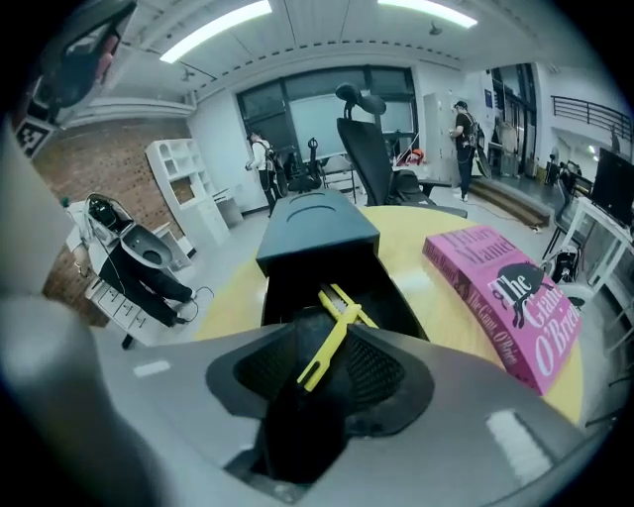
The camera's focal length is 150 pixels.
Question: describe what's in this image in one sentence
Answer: A fisheye wrist-camera view of a gripper over a round yellow table with a dark box, yellow tool-like items and a pink book, in a large room with several people in the background.

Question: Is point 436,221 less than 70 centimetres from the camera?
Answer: Yes

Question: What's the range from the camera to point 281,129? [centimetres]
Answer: 244.1 centimetres.

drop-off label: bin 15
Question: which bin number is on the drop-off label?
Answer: The drop-off label says bin 15.

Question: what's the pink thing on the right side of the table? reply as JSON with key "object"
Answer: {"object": "book"}

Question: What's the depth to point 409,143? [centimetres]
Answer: It's 251.6 centimetres away.

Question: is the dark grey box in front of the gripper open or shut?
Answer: It's open, with its black interior showing.

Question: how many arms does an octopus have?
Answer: Eight arms

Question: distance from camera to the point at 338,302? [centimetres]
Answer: I'd say 16.4 centimetres.

